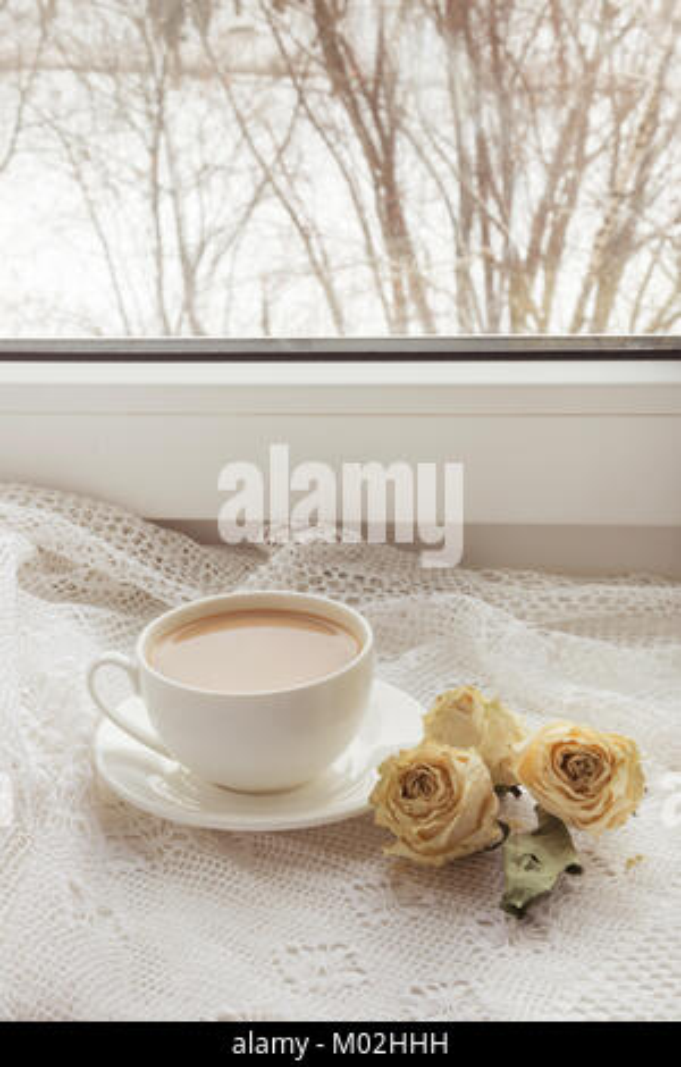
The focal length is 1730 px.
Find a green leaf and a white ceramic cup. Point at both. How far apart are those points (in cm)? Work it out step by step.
Green leaf: at (536, 863), depth: about 74.0 cm
White ceramic cup: at (248, 718), depth: about 73.2 cm
Gap across the image: about 13.8 cm
Depth gap = 74.0 - 73.2 = 0.8 cm
Distance = sqrt(gap across the image^2 + depth gap^2) = sqrt(13.8^2 + 0.8^2) = 13.8 cm
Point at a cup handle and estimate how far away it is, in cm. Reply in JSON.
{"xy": [116, 711], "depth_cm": 79.8}
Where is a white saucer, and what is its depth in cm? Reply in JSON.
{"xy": [271, 807], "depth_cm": 76.2}
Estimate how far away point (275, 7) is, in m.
0.990
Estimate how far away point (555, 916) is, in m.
0.730
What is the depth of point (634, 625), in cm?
94.5
